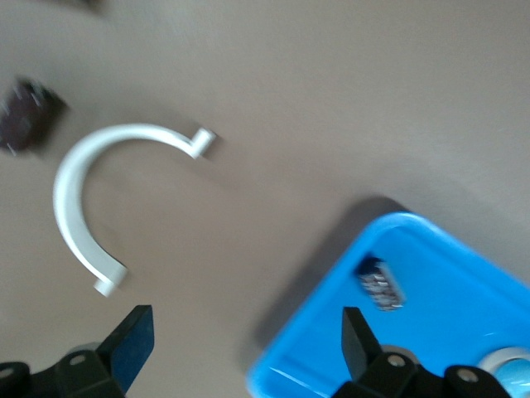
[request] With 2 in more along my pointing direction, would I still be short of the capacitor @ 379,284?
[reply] yes
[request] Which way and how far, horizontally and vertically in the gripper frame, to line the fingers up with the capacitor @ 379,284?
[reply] 11.6 cm right, 2.7 cm down
